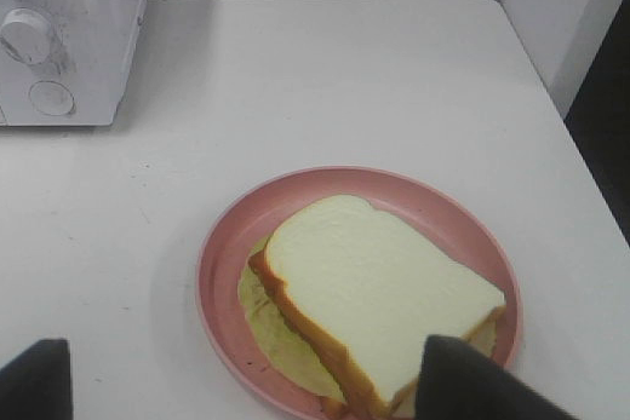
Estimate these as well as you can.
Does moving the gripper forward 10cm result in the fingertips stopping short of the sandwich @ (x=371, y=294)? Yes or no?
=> Yes
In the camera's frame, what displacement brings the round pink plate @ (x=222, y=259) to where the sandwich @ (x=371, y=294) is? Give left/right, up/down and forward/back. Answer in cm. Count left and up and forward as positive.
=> [-9.2, -1.7, -6.6]
